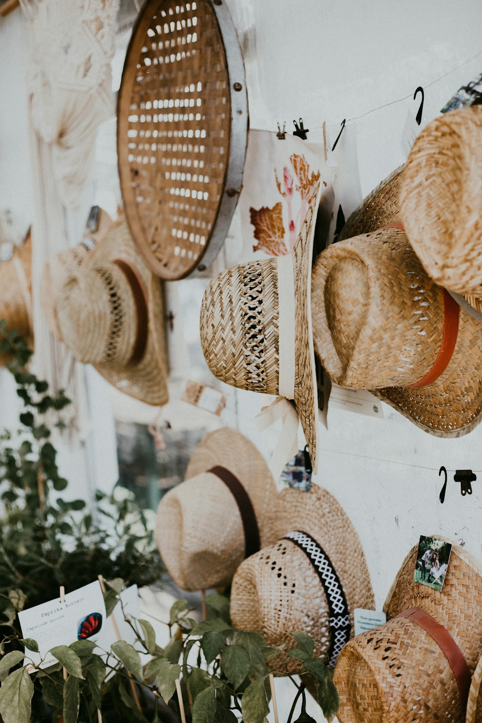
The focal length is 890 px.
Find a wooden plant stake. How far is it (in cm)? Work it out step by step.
Location: (119, 637)
Opposite edges: (99, 575), (141, 712)
Apparent size = √((141 − 99)² + (712 − 575)²) = 143 px
Actual size ≈ 19.8 cm
Distance from the camera = focal length × actual size ÷ apparent size = 890 × 19.8 ÷ 143 = 123.2 cm
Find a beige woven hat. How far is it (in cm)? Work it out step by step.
Location: (267, 336)
Opposite edges: (280, 473), (317, 186)
Apparent size = √((317 − 280)² + (473 − 186)²) = 289 px
Actual size ≈ 33.5 cm
Distance from the camera = focal length × actual size ÷ apparent size = 890 × 33.5 ÷ 289 = 103.2 cm
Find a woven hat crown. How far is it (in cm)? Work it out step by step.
Location: (375, 312)
Opposite edges: (363, 235), (386, 387)
Apparent size = √((386 − 363)² + (387 − 235)²) = 154 px
Actual size ≈ 16.3 cm
Distance from the camera = focal length × actual size ÷ apparent size = 890 × 16.3 ÷ 154 = 94.2 cm
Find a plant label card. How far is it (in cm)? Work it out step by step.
Location: (63, 623)
Opposite edges: (25, 650), (103, 598)
Apparent size = √((103 − 25)² + (650 − 598)²) = 94 px
Actual size ≈ 12.1 cm
Distance from the camera = focal length × actual size ÷ apparent size = 890 × 12.1 ÷ 94 = 114.6 cm
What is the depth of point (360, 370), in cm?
95.1
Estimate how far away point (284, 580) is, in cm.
115.7
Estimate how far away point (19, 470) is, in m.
1.869
